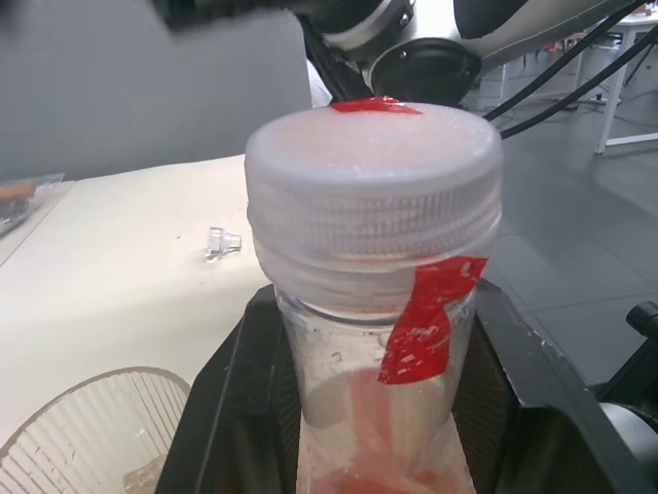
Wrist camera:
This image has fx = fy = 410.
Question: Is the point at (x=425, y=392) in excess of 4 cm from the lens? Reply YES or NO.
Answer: YES.

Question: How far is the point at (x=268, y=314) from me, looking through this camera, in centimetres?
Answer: Roughly 6.9 cm.

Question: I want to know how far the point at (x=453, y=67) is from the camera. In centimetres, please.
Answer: Roughly 24.6 cm.

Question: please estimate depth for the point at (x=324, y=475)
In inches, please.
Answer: Roughly 3.1 in.

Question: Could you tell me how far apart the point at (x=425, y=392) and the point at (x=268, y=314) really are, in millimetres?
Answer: Roughly 28 mm.

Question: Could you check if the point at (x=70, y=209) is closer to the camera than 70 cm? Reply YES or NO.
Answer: YES.

